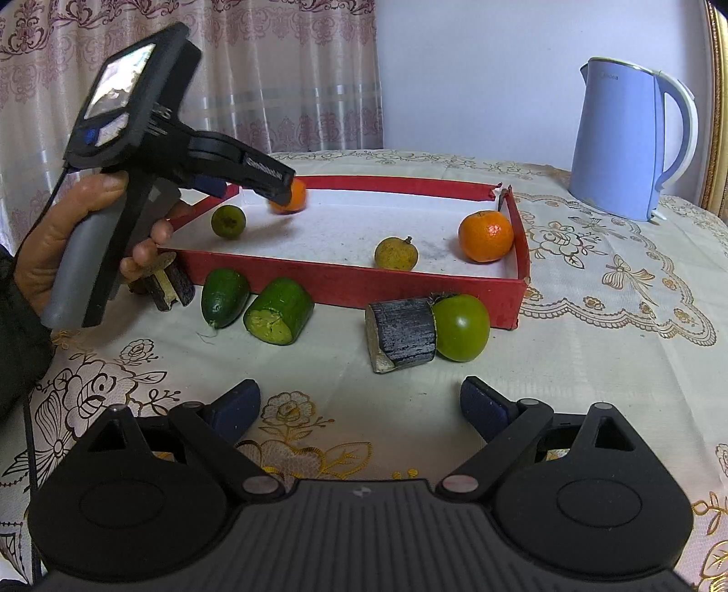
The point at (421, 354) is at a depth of 6.5 in.
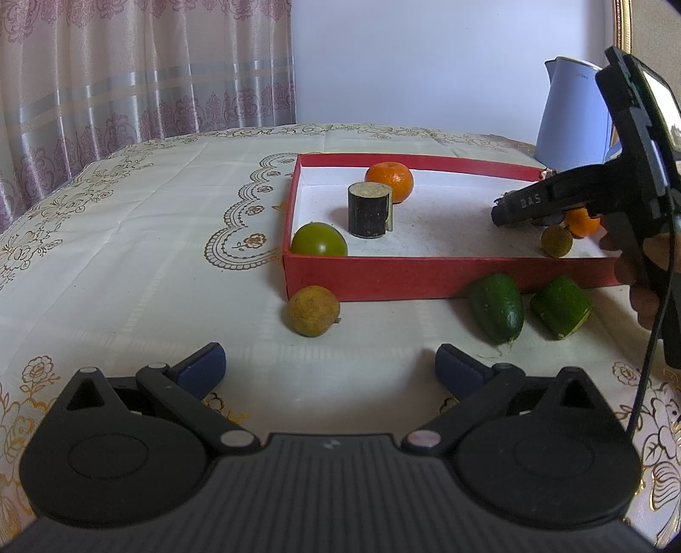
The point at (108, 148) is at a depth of 25.4 in.
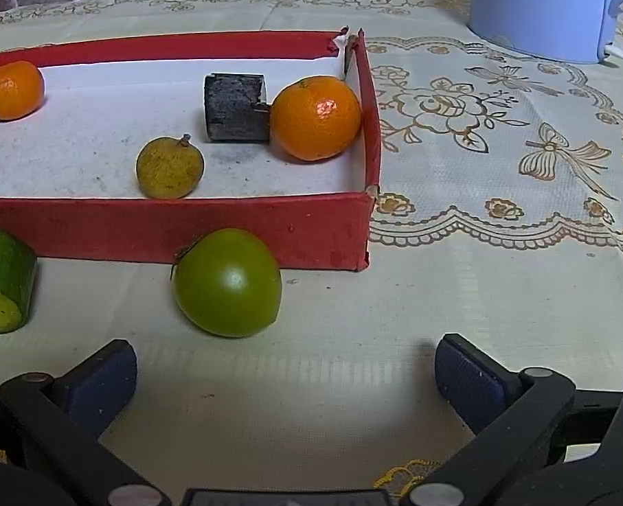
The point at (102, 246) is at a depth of 7.4 in.
